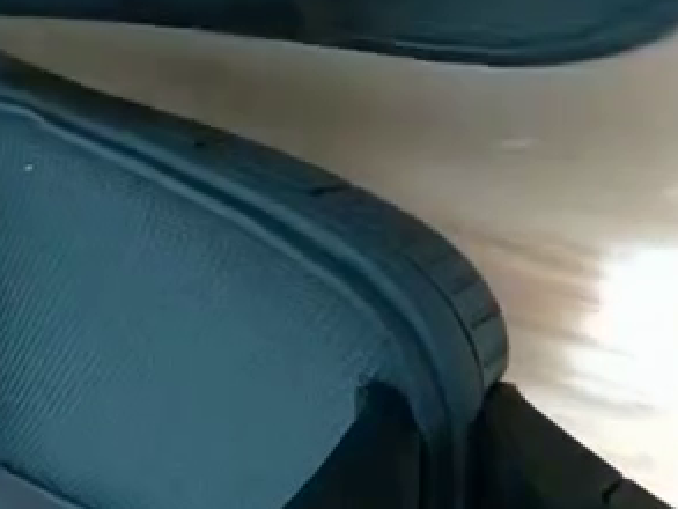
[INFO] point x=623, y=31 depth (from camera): 10.3 centimetres
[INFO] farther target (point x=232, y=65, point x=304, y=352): point x=232, y=65
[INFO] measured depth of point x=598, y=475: 7.2 centimetres
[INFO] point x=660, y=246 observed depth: 13.1 centimetres
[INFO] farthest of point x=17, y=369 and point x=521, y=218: point x=17, y=369
